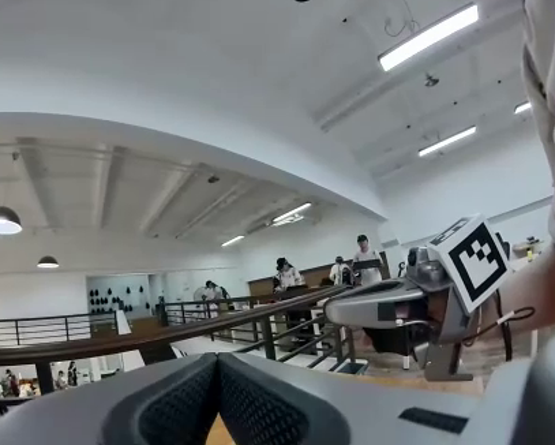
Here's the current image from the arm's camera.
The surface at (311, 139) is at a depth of 2946 mm.
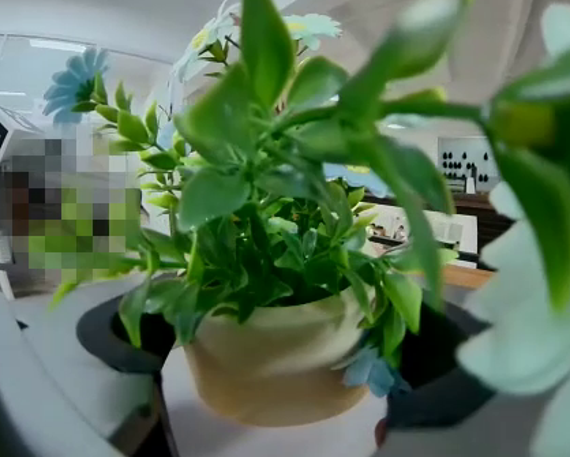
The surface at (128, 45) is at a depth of 1339 mm.
